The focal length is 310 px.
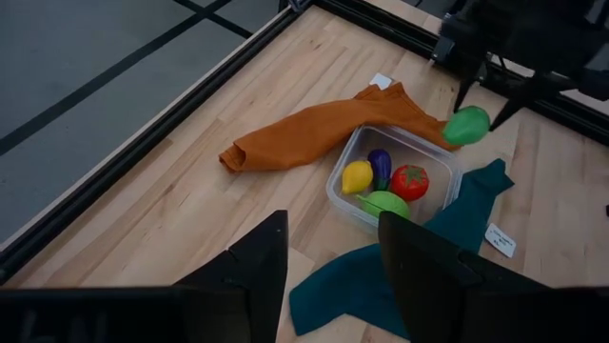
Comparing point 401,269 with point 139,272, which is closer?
point 401,269

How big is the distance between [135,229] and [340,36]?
0.569 metres

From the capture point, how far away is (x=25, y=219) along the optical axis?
1205 mm

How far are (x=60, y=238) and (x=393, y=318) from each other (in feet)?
1.414

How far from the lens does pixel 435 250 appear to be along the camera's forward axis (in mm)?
74

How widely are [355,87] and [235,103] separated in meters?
0.239

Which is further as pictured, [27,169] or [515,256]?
[27,169]

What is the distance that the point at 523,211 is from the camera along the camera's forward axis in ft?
1.715

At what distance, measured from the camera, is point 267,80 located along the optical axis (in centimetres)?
58.5

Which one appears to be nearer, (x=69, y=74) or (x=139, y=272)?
(x=139, y=272)

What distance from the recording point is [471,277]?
6.1 centimetres

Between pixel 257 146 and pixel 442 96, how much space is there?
0.420 metres

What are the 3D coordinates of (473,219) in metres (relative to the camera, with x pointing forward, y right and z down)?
(0.427, 0.233, 0.063)

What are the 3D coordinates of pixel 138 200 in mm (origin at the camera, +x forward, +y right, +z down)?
(422, -232, 36)

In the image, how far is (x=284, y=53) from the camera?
0.634 meters

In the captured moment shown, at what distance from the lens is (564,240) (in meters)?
0.506

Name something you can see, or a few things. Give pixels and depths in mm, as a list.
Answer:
- pear [465,125]: 382 mm

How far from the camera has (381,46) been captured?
2.309 ft
